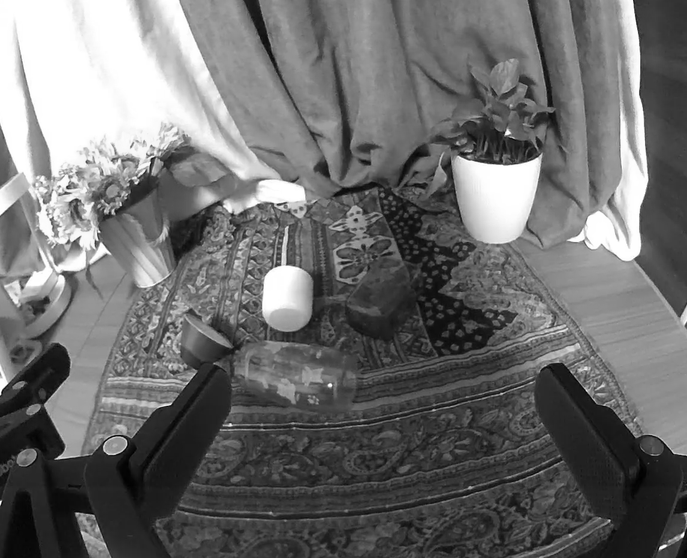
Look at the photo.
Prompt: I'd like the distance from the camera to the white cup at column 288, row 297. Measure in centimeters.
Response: From the lens, the white cup at column 288, row 297 is about 45.8 centimeters away.

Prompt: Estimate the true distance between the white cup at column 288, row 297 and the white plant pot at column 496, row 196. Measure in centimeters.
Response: The white plant pot at column 496, row 196 lies at a distance from the white cup at column 288, row 297 of about 31.8 centimeters.

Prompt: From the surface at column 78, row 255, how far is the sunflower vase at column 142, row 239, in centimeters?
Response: The straight-line distance between the surface at column 78, row 255 and the sunflower vase at column 142, row 239 is 36.5 centimeters.

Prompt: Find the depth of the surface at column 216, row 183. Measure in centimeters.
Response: The surface at column 216, row 183 lies at roughly 65.7 centimeters from the camera.

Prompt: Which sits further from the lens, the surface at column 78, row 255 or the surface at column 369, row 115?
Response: Of the two, the surface at column 369, row 115 and the surface at column 78, row 255, the farther is the surface at column 78, row 255.

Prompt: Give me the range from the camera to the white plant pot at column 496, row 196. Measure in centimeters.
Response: From where the picture was taken, the white plant pot at column 496, row 196 is about 48.3 centimeters away.

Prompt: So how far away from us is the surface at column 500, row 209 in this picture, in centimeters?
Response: The camera sees the surface at column 500, row 209 at a depth of 49.9 centimeters.

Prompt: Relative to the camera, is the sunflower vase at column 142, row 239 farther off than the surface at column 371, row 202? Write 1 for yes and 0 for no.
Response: 0

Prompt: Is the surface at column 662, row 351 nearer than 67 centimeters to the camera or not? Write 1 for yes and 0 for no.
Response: 1

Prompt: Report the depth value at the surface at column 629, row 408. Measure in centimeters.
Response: The depth at the surface at column 629, row 408 is 29.4 centimeters.

